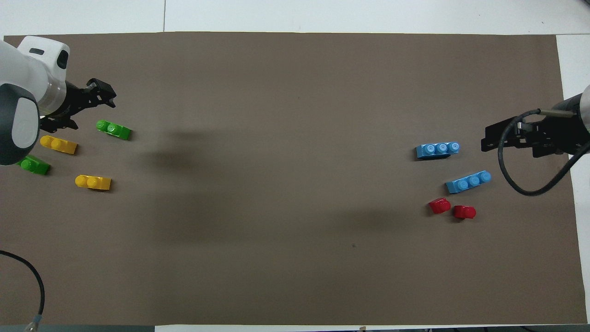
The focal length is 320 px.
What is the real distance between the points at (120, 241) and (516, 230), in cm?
105.3
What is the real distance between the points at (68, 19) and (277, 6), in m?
0.609
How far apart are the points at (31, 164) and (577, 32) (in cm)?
153.4
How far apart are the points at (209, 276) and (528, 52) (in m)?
1.070
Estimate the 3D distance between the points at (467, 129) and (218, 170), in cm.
69.5
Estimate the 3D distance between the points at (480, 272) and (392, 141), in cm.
40.8
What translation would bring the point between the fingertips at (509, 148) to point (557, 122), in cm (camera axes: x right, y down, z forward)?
-2.8, -2.5, -13.2
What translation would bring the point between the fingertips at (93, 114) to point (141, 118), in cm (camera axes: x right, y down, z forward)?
2.4, -1.5, 17.1
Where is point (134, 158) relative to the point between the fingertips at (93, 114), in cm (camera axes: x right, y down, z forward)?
1.3, 9.5, 15.2
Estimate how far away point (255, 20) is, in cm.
90.6
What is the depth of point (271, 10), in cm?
91.4
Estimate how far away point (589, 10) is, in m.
0.906
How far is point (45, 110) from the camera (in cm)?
51.9
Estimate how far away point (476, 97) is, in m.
0.881
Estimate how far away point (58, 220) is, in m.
0.842
